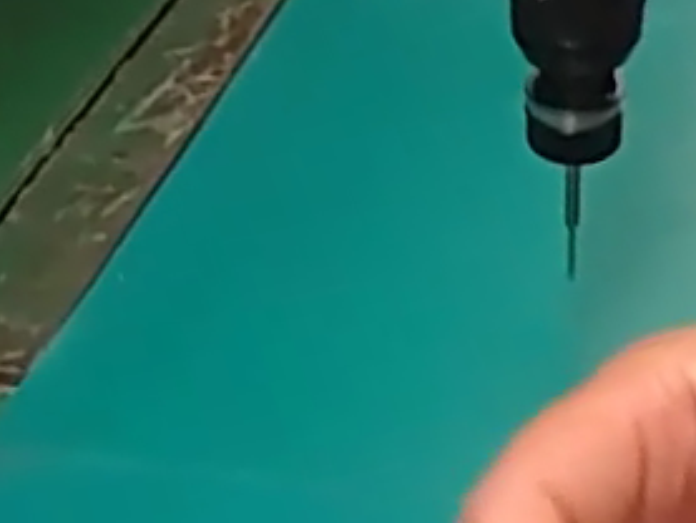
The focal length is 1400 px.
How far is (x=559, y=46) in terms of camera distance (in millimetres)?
327

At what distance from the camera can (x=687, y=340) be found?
23.1 cm

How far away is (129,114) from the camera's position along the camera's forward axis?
534 mm

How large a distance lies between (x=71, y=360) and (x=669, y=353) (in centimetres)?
24.1

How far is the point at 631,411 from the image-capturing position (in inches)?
8.65

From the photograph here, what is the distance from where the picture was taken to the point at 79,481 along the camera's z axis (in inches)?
15.30

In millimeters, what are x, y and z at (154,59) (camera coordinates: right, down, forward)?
(-76, -80, 560)

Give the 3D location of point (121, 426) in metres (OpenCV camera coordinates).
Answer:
(-0.062, 0.045, 0.400)

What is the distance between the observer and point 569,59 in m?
0.329

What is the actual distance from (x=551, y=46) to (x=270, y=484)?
14.3 centimetres

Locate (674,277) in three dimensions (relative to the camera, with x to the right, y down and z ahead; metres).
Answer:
(0.100, 0.005, 0.422)

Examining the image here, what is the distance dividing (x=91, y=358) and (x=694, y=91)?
0.740ft

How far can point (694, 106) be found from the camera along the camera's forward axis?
480mm

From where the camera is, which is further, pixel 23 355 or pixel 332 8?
pixel 332 8

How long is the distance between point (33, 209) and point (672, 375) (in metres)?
0.314

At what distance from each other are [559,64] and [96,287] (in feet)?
0.617

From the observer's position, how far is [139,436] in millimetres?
397

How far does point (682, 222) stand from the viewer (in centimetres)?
43.6

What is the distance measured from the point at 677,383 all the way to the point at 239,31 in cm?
37.5
